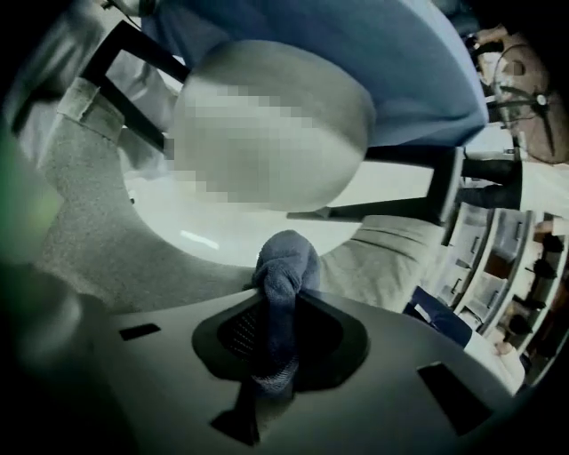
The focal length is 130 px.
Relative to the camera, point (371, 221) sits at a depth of 18.0 centimeters.
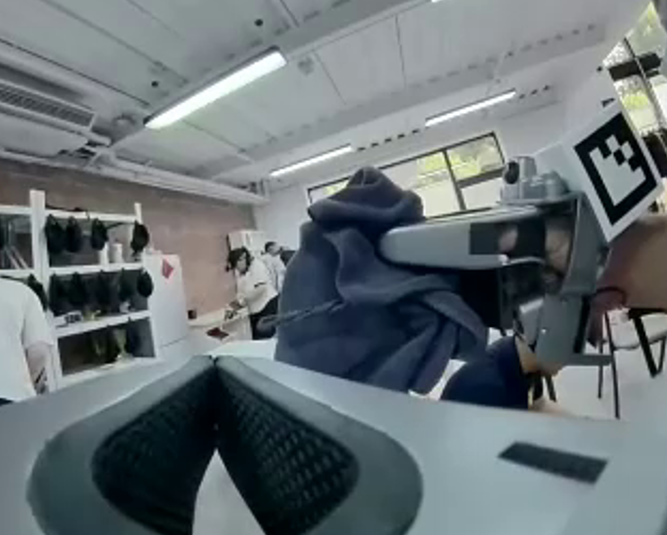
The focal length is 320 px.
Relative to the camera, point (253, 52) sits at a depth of 207.8 centimeters.
